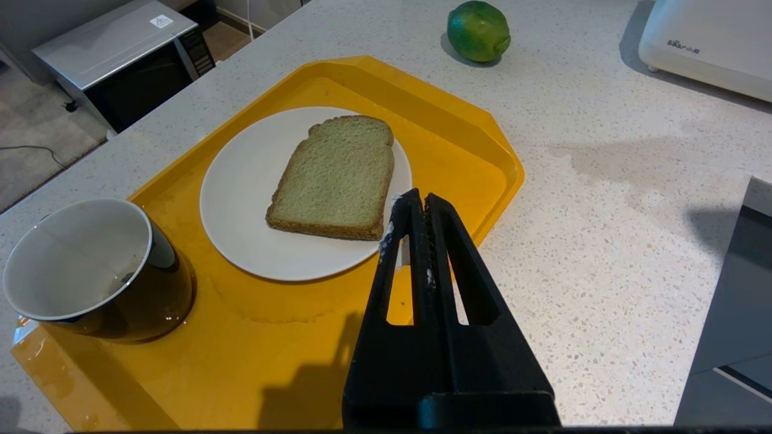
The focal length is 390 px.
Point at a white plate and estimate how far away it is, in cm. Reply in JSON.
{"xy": [241, 241], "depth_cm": 35.0}
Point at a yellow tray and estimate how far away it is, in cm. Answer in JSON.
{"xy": [482, 144], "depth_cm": 40.9}
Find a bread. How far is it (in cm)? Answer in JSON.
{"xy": [335, 177], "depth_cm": 36.5}
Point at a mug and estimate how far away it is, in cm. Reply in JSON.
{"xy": [91, 272], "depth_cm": 29.9}
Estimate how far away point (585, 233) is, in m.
0.368
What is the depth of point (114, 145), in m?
0.429
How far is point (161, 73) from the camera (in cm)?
146.2
